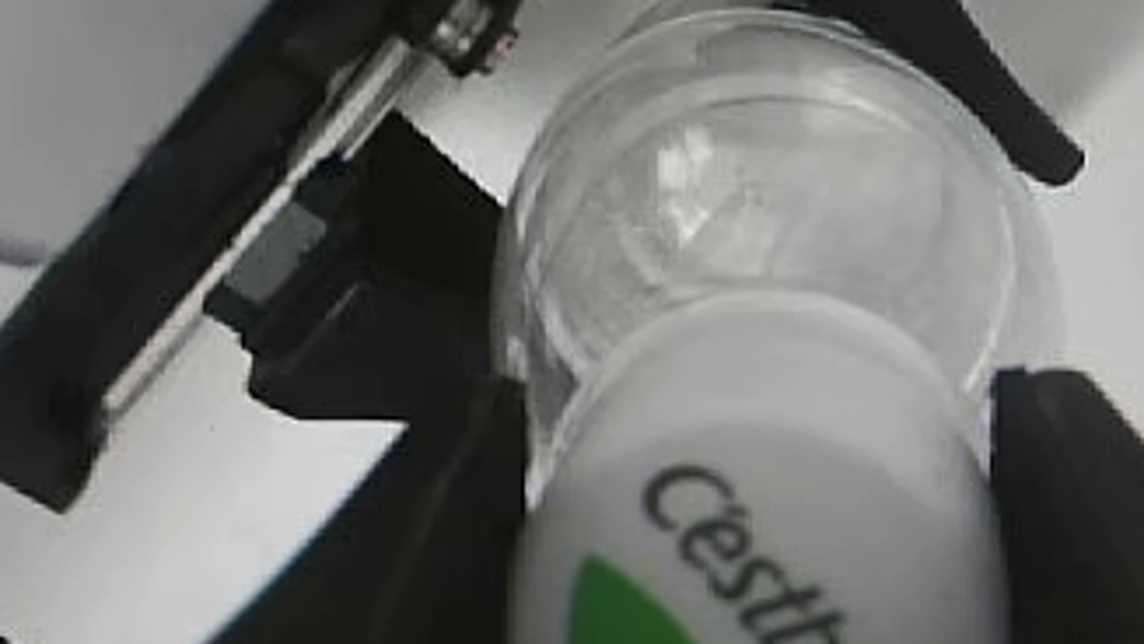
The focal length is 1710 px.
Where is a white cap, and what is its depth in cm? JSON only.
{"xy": [760, 575], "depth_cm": 9.6}
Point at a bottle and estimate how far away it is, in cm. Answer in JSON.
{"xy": [767, 362], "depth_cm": 10.3}
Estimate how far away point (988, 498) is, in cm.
10.5
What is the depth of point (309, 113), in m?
0.172
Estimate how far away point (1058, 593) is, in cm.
9.8
